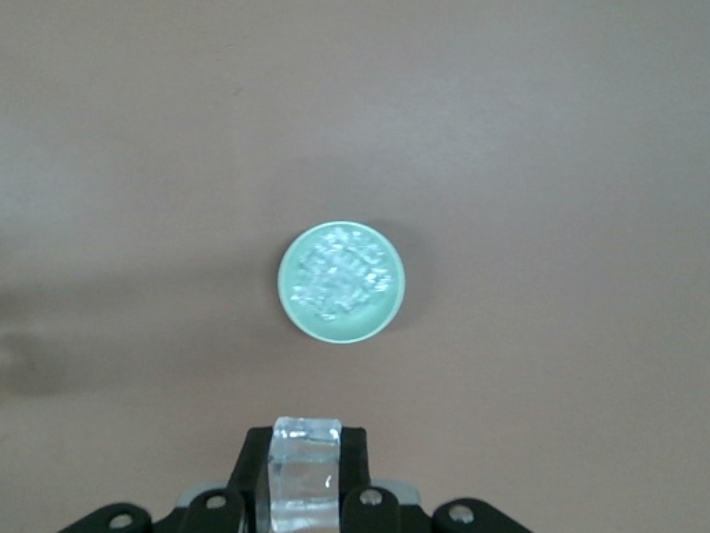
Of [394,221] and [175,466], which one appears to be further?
[175,466]

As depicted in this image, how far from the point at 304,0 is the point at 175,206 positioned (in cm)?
27.6

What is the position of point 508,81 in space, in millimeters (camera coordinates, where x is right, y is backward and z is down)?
(172, -598, -208)

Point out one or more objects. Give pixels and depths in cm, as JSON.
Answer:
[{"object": "ice cube", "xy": [304, 475], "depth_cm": 14.9}]

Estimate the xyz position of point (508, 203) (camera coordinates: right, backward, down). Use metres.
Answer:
(0.177, -0.618, -0.072)

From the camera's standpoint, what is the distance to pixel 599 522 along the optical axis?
676 millimetres

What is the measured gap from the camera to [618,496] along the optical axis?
0.670 metres

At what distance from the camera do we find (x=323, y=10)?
58.8 cm

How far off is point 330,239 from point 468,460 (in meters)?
0.327

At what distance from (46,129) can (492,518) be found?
2.188 ft

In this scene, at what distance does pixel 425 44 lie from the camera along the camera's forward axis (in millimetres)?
593

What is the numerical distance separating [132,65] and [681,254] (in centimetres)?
67.2

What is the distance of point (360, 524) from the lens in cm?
10.8

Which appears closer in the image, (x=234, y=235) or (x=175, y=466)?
(x=234, y=235)

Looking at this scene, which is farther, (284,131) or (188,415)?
(188,415)

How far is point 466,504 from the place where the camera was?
110 millimetres

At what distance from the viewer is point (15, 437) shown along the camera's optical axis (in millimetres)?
662

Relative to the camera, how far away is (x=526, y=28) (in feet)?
1.933
